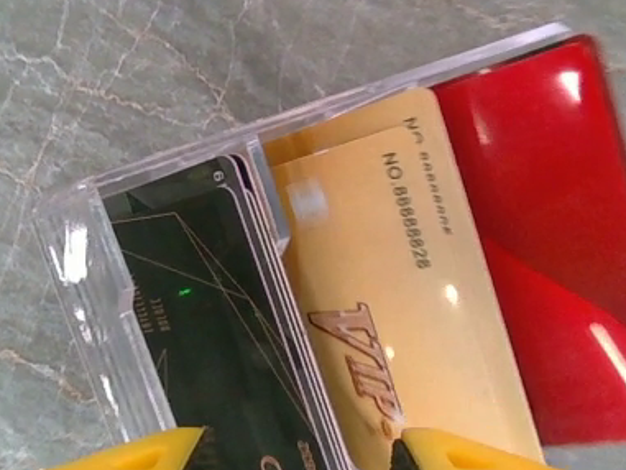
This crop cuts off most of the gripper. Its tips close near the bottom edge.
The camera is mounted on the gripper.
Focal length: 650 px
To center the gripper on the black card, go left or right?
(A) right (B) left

B

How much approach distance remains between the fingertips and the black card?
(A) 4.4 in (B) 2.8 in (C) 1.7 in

C

